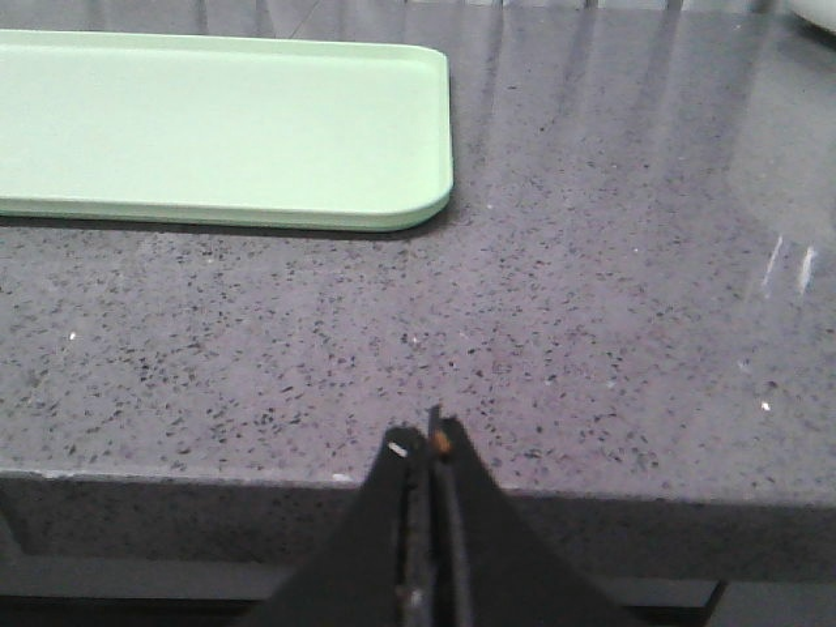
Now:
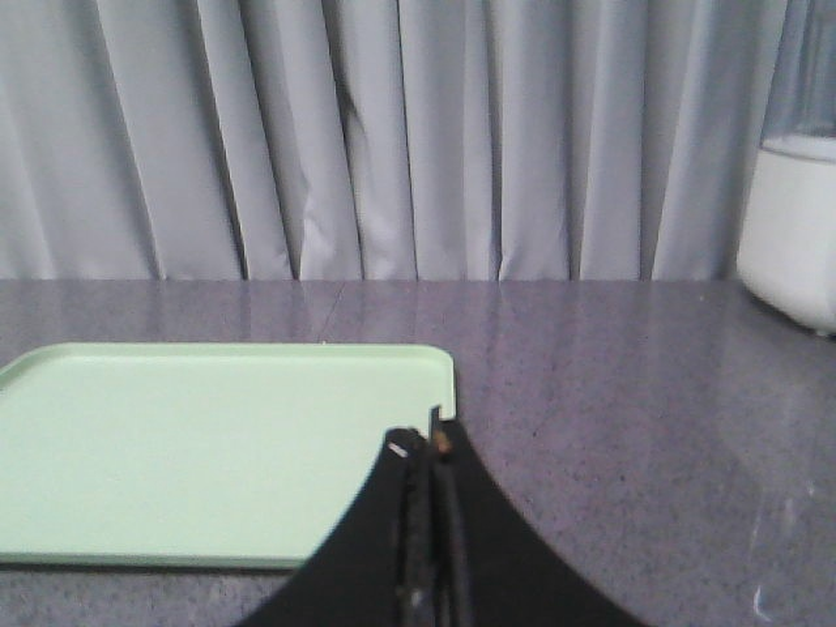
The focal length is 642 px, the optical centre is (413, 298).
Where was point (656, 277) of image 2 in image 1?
[686, 8]
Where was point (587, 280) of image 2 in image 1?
[606, 8]
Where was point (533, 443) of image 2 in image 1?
[540, 137]
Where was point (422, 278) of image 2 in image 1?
[412, 2]
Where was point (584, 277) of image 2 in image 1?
[603, 6]
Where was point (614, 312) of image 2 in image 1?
[637, 35]
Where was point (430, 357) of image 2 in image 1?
[421, 59]
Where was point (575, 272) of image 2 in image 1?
[592, 2]
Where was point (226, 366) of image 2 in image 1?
[175, 57]
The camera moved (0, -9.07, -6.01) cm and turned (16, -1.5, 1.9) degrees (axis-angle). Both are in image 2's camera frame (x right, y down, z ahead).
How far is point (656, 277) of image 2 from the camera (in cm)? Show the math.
Match in image 1: (686, 8)
Lens distortion: small
Without the rotation = (686, 8) rotated by (-16, 1.5, -1.9) degrees = (677, 194)
Disparity in y = 194 - 277 = -83 px
Pixels from centre = 194 - 298 = -104 px
Depth = (focal length * move down - pixels from centre * move ahead) / disparity = (642 * (-9.07) - (-104) * (-6.01)) / (-83) = (-5822.94 - 625.04) / (-83) = -6447.98 / (-83) = 77.7 cm
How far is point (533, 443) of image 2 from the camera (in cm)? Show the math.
Match in image 1: (540, 137)
Lens distortion: small
Without the rotation = (540, 137) rotated by (-16, 1.5, -1.9) degrees = (551, 315)
Disparity in y = 315 - 443 = -128 px
Pixels from centre = 315 - 298 = 17 px
Depth = (focal length * move down - pixels from centre * move ahead) / disparity = (642 * (-9.07) - 17 * (-6.01)) / (-128) = (-5822.94 - (-102.17)) / (-128) = -5720.77 / (-128) = 44.7 cm
